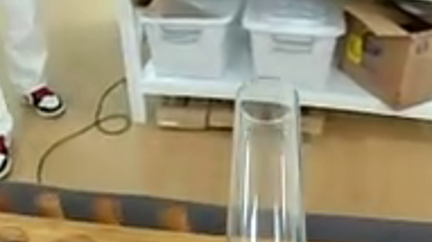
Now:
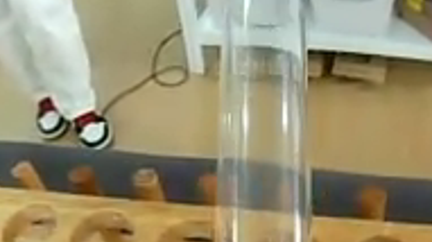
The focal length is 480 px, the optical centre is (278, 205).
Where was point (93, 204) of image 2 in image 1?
[1, 220]
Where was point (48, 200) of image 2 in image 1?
out of view
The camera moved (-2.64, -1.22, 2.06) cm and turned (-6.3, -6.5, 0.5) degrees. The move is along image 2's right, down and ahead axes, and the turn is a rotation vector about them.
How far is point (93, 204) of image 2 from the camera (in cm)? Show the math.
In image 1: (1, 220)
Lens distortion: too large to triangulate
Depth ≈ 16.0 cm
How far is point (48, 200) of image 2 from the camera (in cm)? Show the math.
In image 1: out of view, so can't triangulate
Depth ≈ 16.1 cm
